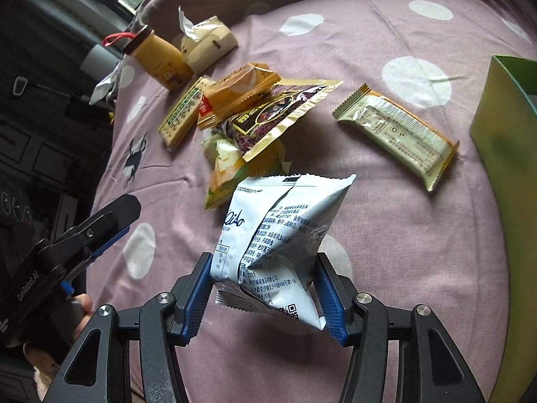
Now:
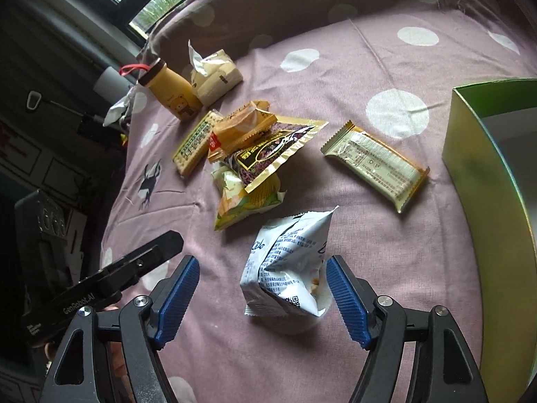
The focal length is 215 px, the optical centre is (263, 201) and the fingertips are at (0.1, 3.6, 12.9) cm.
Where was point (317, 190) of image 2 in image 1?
[330, 161]
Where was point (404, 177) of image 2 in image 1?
[433, 149]
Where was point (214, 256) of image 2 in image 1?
[206, 239]
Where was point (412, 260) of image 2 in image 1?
[443, 247]
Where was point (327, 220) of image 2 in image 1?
[340, 195]
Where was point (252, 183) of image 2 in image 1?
[251, 150]
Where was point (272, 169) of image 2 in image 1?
[277, 133]
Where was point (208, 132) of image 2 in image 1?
[199, 98]
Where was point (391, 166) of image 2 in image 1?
[417, 136]
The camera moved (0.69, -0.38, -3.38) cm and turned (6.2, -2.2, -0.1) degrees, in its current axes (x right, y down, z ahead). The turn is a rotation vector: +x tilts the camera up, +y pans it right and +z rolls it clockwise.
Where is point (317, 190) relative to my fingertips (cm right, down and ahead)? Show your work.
In image 1: (330, 161)
Lens distortion: small
With the camera's turn undone = (330, 161) rotated by (-6.2, 2.2, 0.1) degrees = (338, 184)
Shift in x = 338 − 317 = 21 px
Pixels from centre = 338 − 263 = 75 px
Depth = (focal length × move right − pixels from centre × move ahead) ÷ shift = (215 × 0.69 − 75 × (-3.38)) ÷ 21 = (148.35 − (-253.5)) ÷ 21 = 401.85 ÷ 21 = 19.1 cm
Right of the camera = (x − centre x) × depth ÷ focal length = (317 − 263) × 19.1 ÷ 215 = 4.8 cm
Down from the camera = (y − centre y) × depth ÷ focal length = (190 − 201) × 19.1 ÷ 215 = -1.0 cm
From the fingertips = (right, down, depth) − fingertips = (4.8, -1.0, 19.1) − (0.1, 3.6, 12.9) = (4.7, -4.6, 6.2) cm
If I closed now, would that point be between the fingertips? no
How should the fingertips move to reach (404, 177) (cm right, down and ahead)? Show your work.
In image 1: (433, 149)
Lens distortion: too large to triangulate
Depth by eye ≈ 13.5 cm
Right of the camera ≈ 10.6 cm
Down from the camera ≈ -1.8 cm
From the fingertips = (right, down, depth) − fingertips = (10.6, -1.8, 13.5) − (0.1, 3.6, 12.9) = (10.5, -5.4, 0.6) cm
If I closed now, would that point be between the fingertips? no
